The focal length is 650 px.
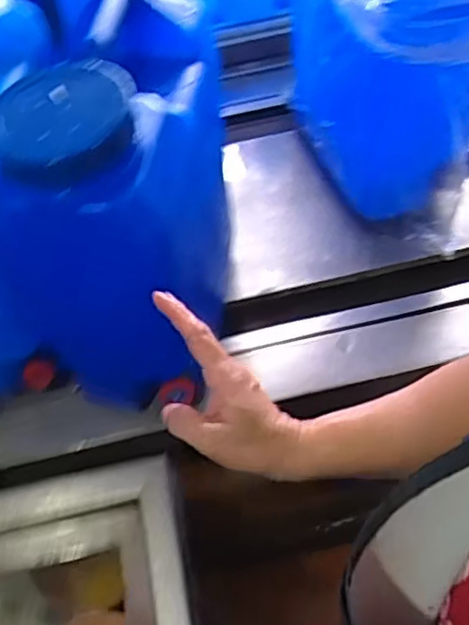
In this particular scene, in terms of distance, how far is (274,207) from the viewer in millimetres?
1004

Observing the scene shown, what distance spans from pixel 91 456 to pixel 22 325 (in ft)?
0.710

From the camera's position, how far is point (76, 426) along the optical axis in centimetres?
83.2

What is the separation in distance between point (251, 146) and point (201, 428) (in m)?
0.738

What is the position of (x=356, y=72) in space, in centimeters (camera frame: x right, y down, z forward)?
(15.6, -30.7, 82.9)

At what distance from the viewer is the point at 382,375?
33.00 inches

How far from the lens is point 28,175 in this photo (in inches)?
18.74

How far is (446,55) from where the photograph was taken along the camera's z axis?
746 mm

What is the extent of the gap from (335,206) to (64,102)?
566 mm

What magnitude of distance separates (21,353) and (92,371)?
86 millimetres

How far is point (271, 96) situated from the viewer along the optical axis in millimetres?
1188

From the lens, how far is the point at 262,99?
118.4 centimetres

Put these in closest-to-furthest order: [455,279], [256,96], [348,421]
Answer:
[348,421] → [455,279] → [256,96]

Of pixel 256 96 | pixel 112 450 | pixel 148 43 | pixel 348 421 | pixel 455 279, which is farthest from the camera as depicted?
pixel 256 96

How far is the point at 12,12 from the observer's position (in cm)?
69.3

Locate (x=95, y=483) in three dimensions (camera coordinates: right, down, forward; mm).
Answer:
(-112, 138, 520)

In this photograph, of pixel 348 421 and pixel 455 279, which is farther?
pixel 455 279

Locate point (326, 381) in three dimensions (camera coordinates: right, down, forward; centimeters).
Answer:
(11.9, 8.9, 83.8)

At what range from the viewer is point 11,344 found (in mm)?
731

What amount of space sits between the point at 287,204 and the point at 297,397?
1.066ft

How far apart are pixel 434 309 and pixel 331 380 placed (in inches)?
6.95

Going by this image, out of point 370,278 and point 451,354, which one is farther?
point 370,278

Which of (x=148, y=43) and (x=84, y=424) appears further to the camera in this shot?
(x=84, y=424)
